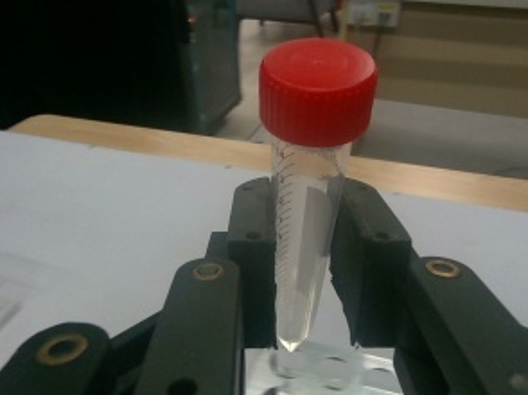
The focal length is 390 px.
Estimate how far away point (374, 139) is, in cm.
190.3
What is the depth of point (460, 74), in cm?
135.7
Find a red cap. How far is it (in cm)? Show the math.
Pixel: (318, 74)
Opposite edges: (260, 86), (373, 98)
Span in pixels = √((373 − 260)² + (98 − 86)²) = 114 px
Actual span ≈ 1.9 cm
Depth = focal length × actual span ÷ span in pixels = 390 × 1.9 ÷ 114 = 6.5 cm
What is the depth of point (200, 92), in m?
1.71
